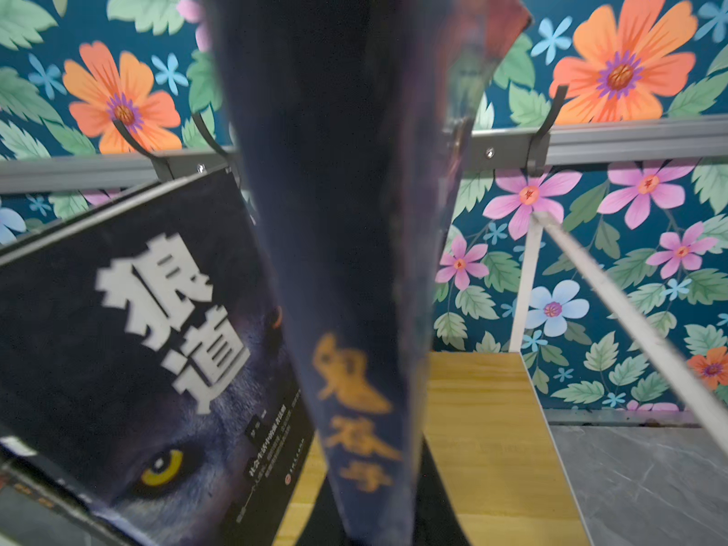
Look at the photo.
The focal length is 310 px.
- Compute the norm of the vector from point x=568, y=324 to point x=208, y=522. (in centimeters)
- 45.3 centimeters.
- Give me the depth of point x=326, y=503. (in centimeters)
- 6.8 centimeters.
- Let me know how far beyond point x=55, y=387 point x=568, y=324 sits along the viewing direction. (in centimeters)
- 30.0 centimeters.
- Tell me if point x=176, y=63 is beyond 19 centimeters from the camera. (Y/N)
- Y.
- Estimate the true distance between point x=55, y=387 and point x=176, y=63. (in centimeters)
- 31.0 centimeters.
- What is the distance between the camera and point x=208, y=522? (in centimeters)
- 17.6 centimeters.
